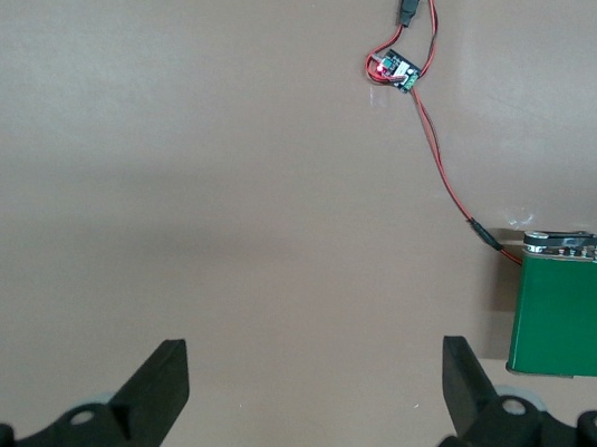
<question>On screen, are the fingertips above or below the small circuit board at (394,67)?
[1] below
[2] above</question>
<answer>1</answer>
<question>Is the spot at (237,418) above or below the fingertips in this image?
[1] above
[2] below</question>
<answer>2</answer>
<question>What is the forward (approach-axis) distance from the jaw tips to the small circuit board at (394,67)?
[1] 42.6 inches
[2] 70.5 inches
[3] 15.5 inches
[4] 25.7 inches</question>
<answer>3</answer>
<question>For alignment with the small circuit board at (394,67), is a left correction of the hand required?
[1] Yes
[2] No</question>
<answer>2</answer>
